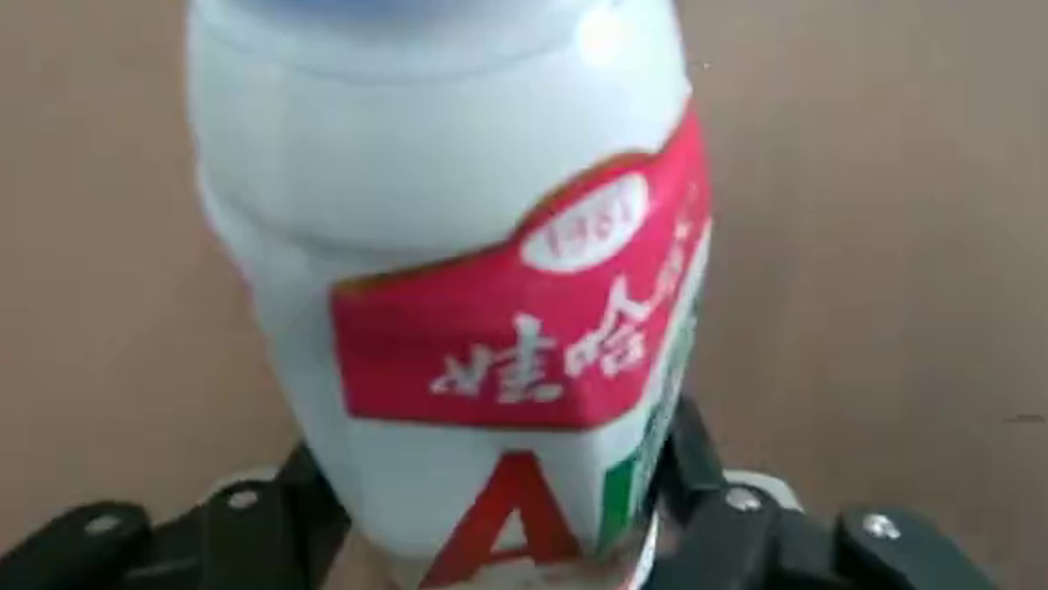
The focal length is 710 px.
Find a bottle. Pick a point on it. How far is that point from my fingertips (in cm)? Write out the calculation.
Where the fingertips would meet: at (517, 425), depth ≈ 15.6 cm
Bottle: at (452, 177), depth ≈ 6.2 cm
Ahead = object depth - fingertip depth = 6.2 - 15.6 = -9.4 cm
Right of the fingertips ≈ -0.1 cm
Down from the fingertips ≈ -5.2 cm
Total distance = √(ahead² + right² + down²) = √((-9.4)² + (-0.1)² + (-5.2)²) = 10.7 cm
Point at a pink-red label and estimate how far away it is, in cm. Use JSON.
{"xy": [537, 330], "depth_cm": 7.2}
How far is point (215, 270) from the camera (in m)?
0.248
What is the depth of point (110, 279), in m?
0.246
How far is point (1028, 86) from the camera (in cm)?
29.5
